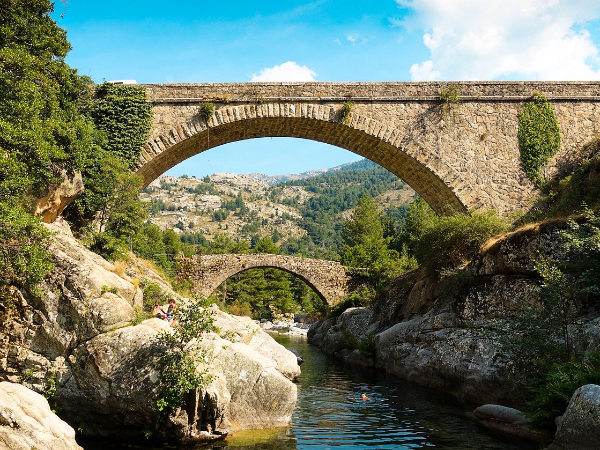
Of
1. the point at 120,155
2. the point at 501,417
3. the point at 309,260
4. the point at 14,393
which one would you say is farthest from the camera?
the point at 309,260

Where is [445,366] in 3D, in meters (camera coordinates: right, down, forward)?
(3.66, 3.55, 12.53)

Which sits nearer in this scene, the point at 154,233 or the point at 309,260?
the point at 309,260

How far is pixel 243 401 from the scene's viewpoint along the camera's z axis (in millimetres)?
9569

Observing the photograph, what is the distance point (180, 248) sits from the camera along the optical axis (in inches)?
2073

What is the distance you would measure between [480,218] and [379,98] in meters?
5.54

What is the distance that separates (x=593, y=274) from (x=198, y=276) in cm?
2560

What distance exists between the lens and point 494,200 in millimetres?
17778

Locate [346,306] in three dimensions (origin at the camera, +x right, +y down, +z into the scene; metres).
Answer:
(2.70, 4.71, 28.99)

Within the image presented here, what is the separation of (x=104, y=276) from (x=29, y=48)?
572 centimetres

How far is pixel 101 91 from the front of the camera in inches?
674

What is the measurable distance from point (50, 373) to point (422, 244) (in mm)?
12363

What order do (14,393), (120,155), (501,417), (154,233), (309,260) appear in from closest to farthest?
1. (14,393)
2. (501,417)
3. (120,155)
4. (309,260)
5. (154,233)

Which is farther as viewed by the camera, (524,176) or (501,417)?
(524,176)

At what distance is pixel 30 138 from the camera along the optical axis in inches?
374

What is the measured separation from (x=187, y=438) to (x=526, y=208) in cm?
1418

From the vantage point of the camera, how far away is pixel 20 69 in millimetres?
10320

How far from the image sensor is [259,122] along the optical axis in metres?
17.9

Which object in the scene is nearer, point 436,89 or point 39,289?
point 39,289

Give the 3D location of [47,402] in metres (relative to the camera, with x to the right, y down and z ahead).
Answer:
(-3.85, 2.70, 7.73)

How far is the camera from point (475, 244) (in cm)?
1591

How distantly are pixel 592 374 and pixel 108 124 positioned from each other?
15.4m

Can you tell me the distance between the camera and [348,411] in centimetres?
1087
